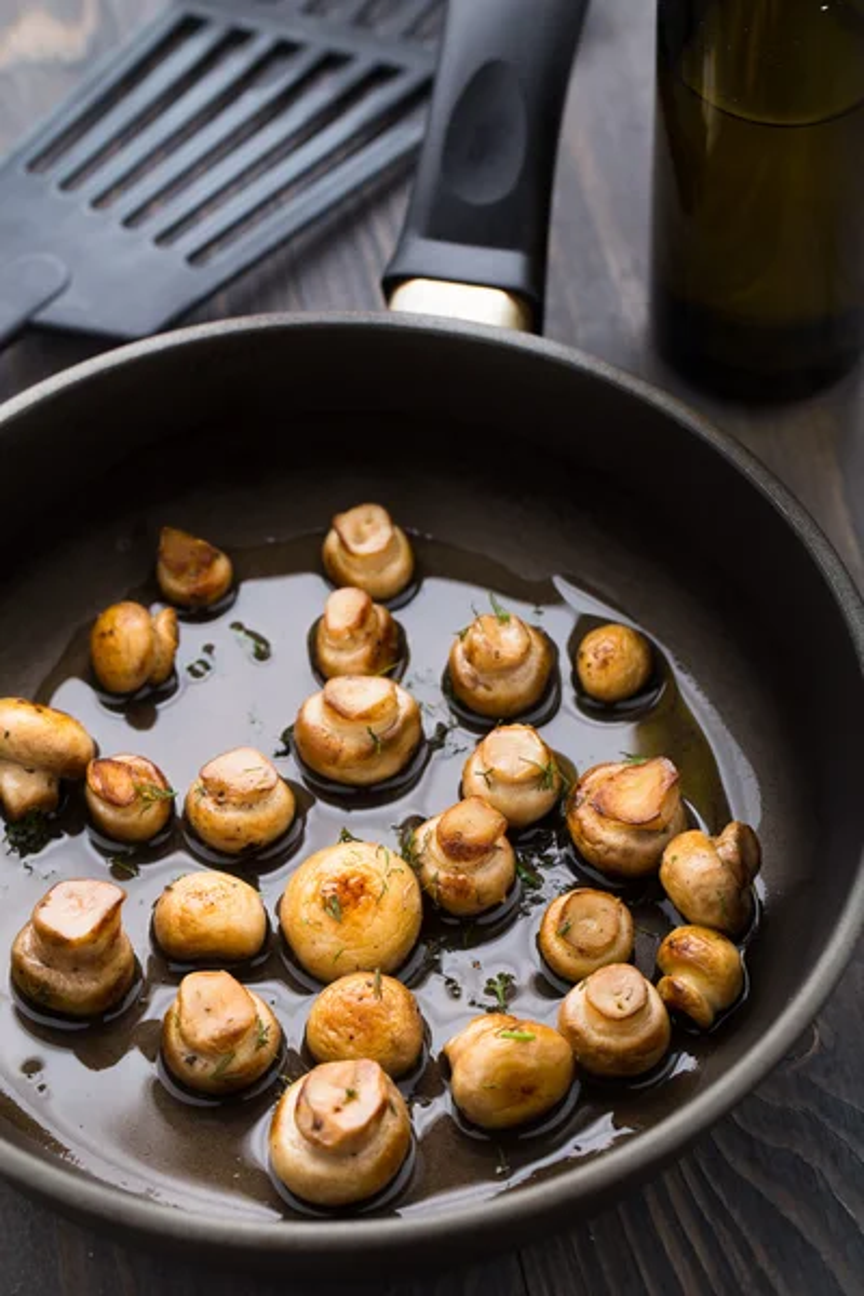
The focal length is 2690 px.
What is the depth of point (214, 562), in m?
0.797
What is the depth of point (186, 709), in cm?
77.9
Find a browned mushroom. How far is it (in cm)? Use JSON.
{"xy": [76, 949], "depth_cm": 68.9}
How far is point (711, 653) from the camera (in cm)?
79.5
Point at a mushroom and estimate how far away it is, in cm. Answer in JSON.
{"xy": [340, 1132], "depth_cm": 64.8}
